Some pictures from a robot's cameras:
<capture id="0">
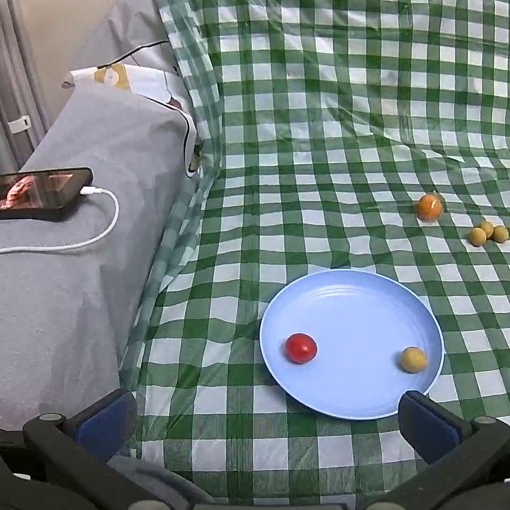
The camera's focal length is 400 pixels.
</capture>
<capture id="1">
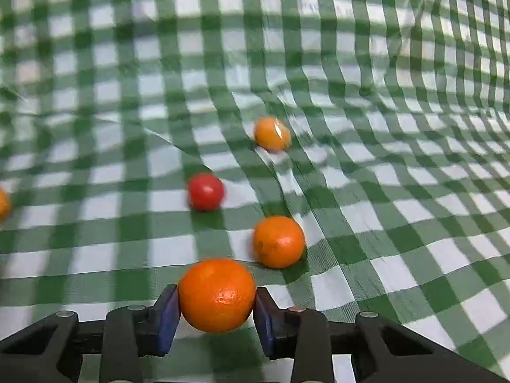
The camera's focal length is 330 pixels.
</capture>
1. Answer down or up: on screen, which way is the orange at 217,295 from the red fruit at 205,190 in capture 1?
Down.
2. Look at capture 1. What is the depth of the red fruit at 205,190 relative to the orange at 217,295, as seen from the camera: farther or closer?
Farther.
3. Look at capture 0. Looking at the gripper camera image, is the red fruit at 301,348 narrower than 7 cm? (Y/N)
Y.
